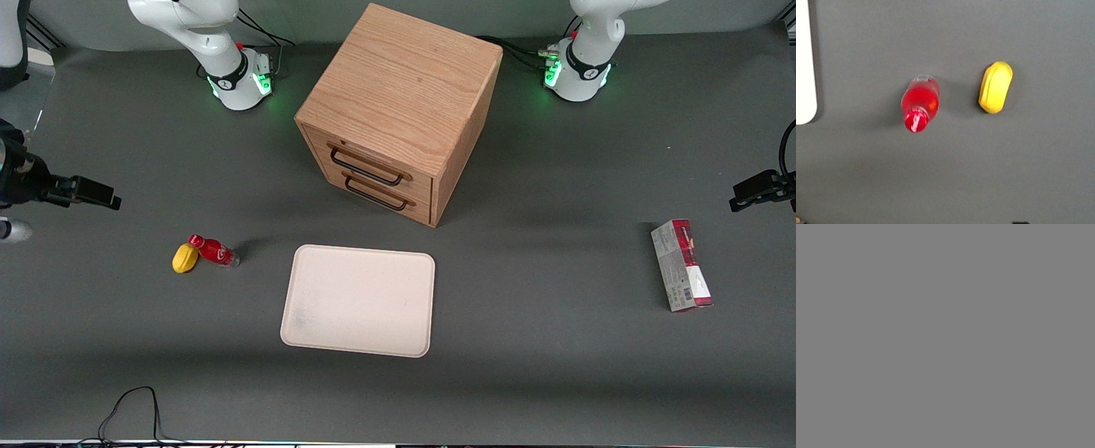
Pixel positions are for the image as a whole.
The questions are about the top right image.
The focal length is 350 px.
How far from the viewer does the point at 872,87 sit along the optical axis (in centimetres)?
57.5

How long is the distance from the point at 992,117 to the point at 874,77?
8.28 inches

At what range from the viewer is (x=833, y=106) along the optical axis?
58.2 cm

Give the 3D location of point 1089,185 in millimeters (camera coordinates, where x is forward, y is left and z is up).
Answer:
(627, -257, -131)

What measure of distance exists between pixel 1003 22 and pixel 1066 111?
7.23 inches

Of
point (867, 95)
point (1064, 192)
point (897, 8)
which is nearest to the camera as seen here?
point (897, 8)

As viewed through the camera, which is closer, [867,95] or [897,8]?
[897,8]

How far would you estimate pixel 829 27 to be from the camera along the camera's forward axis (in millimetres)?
548

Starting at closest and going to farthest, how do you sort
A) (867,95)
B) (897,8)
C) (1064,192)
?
(897,8) → (867,95) → (1064,192)

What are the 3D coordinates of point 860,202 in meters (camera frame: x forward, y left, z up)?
(0.628, 0.158, -0.167)

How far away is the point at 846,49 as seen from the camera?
1.831 ft

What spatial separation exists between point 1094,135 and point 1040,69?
0.153 m

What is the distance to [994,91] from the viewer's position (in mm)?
537

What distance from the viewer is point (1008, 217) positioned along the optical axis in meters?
0.641

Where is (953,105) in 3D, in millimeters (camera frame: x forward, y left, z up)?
(586, -13, 11)

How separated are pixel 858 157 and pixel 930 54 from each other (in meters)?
0.222

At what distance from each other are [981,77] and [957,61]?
0.049 metres

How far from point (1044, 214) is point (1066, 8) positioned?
36.4cm

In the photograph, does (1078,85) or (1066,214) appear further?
(1066,214)

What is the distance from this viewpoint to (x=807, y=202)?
2.056 feet

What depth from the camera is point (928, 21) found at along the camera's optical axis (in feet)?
1.804

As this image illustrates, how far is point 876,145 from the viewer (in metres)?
0.601

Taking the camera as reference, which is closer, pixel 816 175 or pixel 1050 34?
pixel 1050 34
